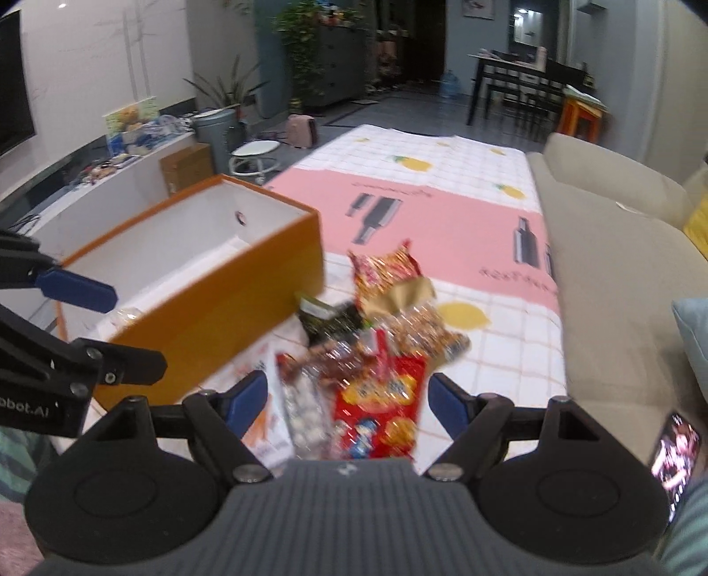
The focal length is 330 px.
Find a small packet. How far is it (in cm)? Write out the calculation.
Position in the image: (323, 322)
Opposite edges: (300, 322), (358, 311)
Apparent size = sqrt((358 - 300)^2 + (322 - 311)^2) = 59 px
Physical size ≈ 5.6 cm
Depth = focal length * physical size / apparent size = 330 * 5.6 / 59 = 31.3 cm
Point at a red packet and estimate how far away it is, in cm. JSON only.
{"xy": [375, 410], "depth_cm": 23.6}
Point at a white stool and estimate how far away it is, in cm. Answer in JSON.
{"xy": [249, 153], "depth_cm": 139.7}
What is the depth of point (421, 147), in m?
0.739
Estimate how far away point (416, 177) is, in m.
0.596
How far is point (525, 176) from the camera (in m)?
0.623
